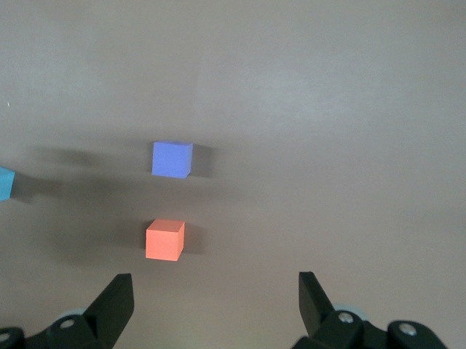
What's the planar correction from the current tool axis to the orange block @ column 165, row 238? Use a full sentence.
It's 118 mm to the left and 104 mm down in the gripper's frame.
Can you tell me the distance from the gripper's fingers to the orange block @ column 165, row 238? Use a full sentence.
The distance separating the orange block @ column 165, row 238 from the fingertips is 399 mm.
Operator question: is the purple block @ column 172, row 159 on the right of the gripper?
No
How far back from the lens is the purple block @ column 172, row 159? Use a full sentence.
The purple block @ column 172, row 159 is at a depth of 503 mm.
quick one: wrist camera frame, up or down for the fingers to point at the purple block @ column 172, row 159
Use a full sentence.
For the fingers to point right at the purple block @ column 172, row 159, the wrist-cam view says move up.
